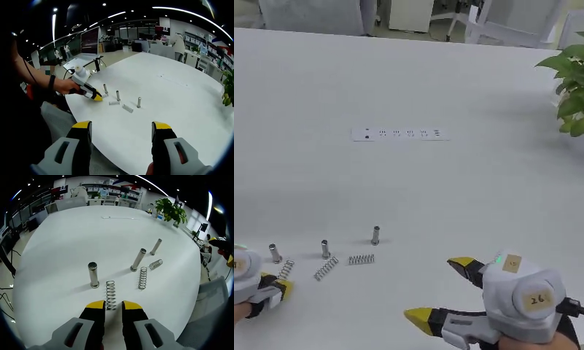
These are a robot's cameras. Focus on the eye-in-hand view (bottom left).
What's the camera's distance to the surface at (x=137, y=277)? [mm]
It's roughly 165mm from the lens.

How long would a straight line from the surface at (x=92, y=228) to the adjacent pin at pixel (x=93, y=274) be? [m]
Estimated: 0.252m.

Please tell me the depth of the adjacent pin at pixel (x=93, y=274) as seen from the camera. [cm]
10.2cm from the camera.

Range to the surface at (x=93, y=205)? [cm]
Approximately 69.8cm.

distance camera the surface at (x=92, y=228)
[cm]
The surface at (x=92, y=228) sits about 28.0cm away.

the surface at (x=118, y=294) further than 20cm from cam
No

